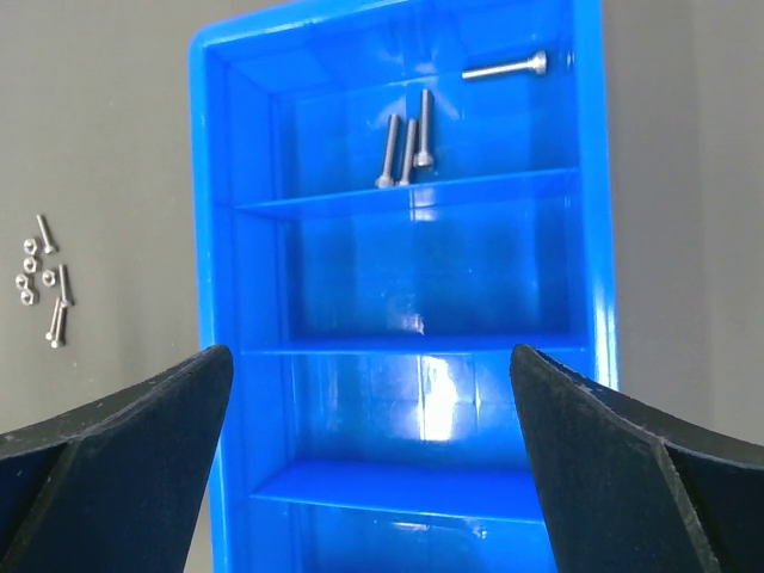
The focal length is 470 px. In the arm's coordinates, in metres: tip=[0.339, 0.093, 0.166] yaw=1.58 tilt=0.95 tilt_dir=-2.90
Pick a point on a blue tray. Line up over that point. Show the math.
Blue tray: at (373, 309)
Going straight down, the gripper lands at: (442, 333)
Gap right in the image ~ -0.046 m
Gap up in the image ~ 0.014 m
Image right, in the arm's axes = (cos(yaw), sin(yaw)) = (cos(1.58), sin(1.58)) = (-0.009, 1.000)
Image up, in the arm's axes = (-sin(yaw), cos(yaw)) = (-1.000, -0.009)
Move = gap right * image right + gap up * image up = -0.046 * (-0.009, 1.000) + 0.014 * (-1.000, -0.009) = (-0.014, -0.046) m
Goal = tip + move = (0.339, 0.093) + (-0.014, -0.046) = (0.325, 0.047) m
Distance to move = sqrt((-0.014)**2 + (-0.046)**2) = 0.048 m
Lined up before the move (within 0.02 m)? 0.048 >= 0.02, so no
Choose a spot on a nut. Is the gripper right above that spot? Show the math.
Nut: at (30, 265)
Going straight down, the gripper lands at: (442, 333)
Gap right in the image ~ -0.354 m
Gap up in the image ~ 0.049 m
Image right, in the arm's axes = (cos(yaw), sin(yaw)) = (cos(1.58), sin(1.58)) = (-0.009, 1.000)
Image up, in the arm's axes = (-sin(yaw), cos(yaw)) = (-1.000, -0.009)
Move = gap right * image right + gap up * image up = -0.354 * (-0.009, 1.000) + 0.049 * (-1.000, -0.009) = (-0.046, -0.354) m
Goal = tip + move = (0.339, 0.093) + (-0.046, -0.354) = (0.293, -0.261) m
Distance to move = sqrt((-0.046)**2 + (-0.354)**2) = 0.357 m
Lined up (within 0.02 m)? 0.357 >= 0.02, so no
